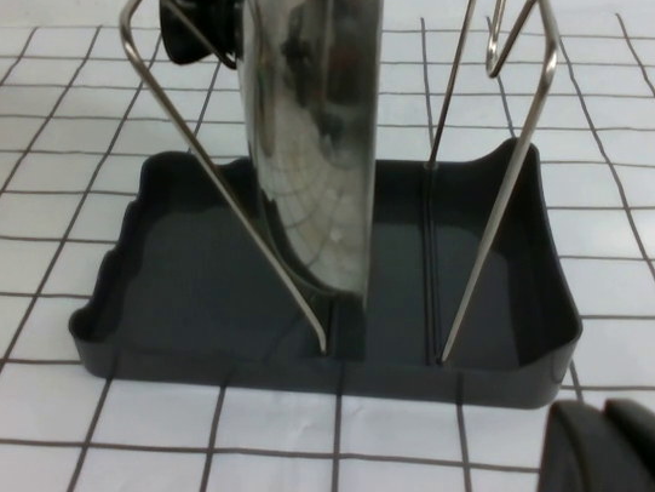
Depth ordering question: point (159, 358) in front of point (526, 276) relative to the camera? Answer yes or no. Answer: Yes
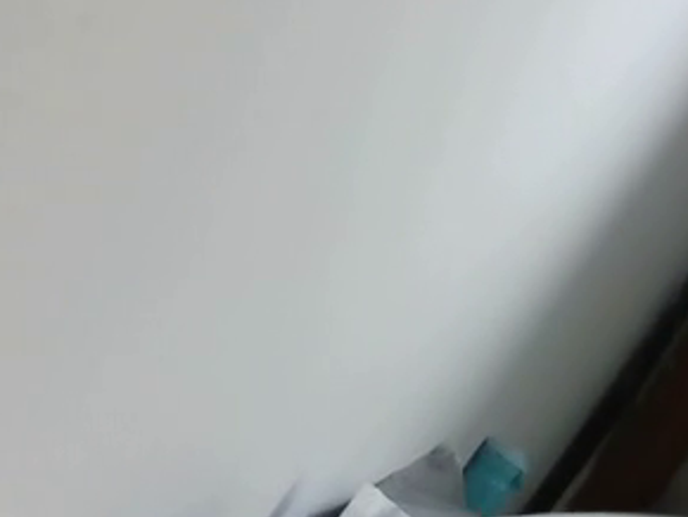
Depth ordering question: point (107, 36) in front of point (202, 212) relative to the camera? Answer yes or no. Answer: Yes
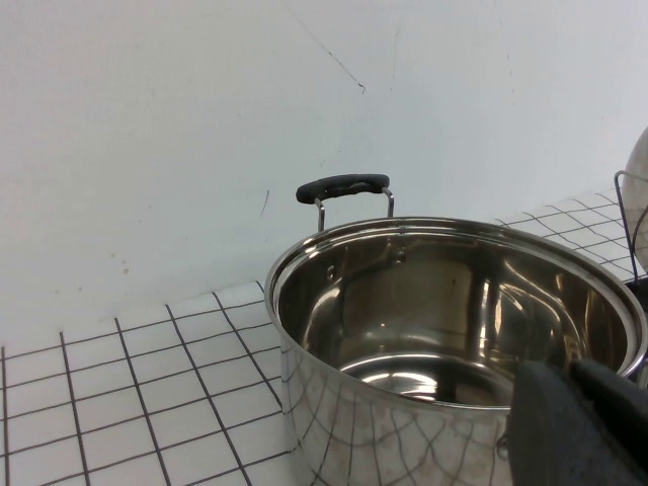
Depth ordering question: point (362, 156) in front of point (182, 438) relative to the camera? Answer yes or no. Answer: No
